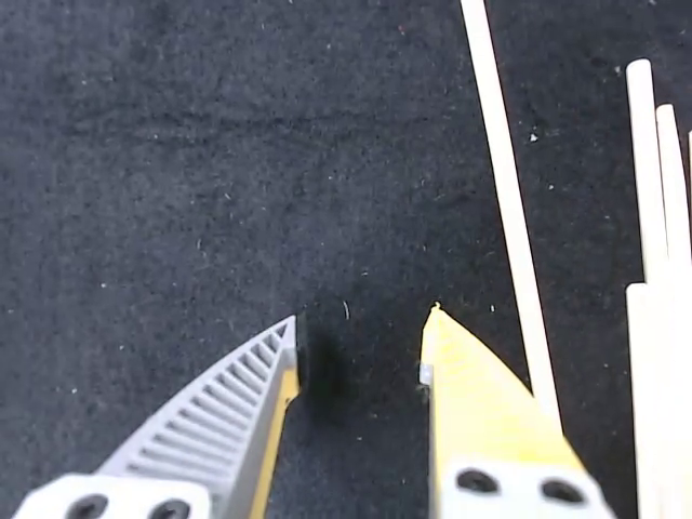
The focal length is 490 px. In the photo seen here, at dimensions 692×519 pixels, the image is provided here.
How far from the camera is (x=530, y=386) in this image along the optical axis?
138 mm

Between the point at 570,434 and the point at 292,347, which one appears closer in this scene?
the point at 292,347

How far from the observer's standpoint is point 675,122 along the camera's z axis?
5.70 inches

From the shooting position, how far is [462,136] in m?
0.142

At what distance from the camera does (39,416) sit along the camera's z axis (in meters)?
0.134

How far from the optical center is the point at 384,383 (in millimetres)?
137

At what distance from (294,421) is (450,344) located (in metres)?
0.052

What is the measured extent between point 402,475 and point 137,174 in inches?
4.42

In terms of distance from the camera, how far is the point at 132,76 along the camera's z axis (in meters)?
0.142

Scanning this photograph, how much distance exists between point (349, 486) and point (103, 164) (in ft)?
0.372

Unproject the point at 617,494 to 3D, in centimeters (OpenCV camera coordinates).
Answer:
(7.6, 6.6, 13.7)

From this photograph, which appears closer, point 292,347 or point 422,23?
point 292,347

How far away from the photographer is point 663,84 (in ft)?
0.477

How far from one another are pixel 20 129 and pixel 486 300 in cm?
14.2

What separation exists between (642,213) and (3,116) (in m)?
0.187

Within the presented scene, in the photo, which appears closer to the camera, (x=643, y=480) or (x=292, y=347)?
(x=292, y=347)

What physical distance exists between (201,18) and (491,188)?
0.098 meters

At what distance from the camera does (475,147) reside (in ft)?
0.467

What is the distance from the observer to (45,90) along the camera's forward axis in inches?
5.54

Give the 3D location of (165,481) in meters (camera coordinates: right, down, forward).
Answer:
(-0.028, 0.034, 0.076)

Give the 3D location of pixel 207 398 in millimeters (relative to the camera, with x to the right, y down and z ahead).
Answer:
(-28, 28, 99)
